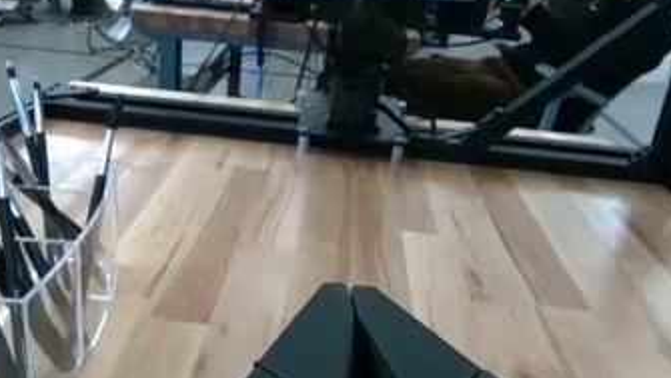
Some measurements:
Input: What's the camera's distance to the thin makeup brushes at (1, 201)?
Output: 0.339 m
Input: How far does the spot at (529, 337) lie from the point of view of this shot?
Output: 0.431 m
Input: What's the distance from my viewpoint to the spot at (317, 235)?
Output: 0.538 m
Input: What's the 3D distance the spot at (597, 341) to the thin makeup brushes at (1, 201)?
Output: 0.380 m
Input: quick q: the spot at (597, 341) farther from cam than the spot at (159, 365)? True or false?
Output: true
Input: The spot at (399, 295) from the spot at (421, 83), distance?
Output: 1.438 m
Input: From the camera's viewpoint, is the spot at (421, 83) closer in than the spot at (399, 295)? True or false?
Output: false
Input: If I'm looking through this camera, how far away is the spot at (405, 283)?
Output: 0.481 m
